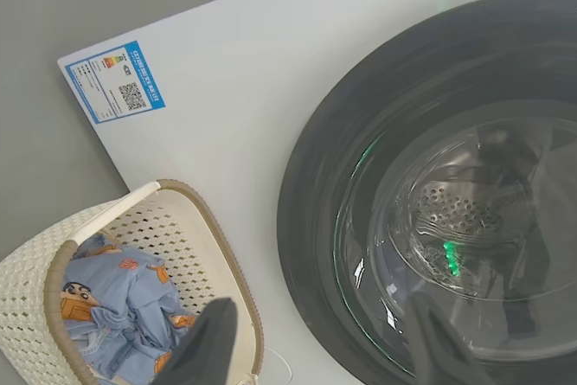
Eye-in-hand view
If the camera pans left, does the basket @ (157, 221) leave the frame earlier or later than whatever is at the centre right now?
later
If the photo were flipped horizontally, which side would the white washing machine @ (523, 123) be on, right or left?
left
In a right-to-left scan of the image, is the white washing machine @ (523, 123) met after or before the midpoint?
before
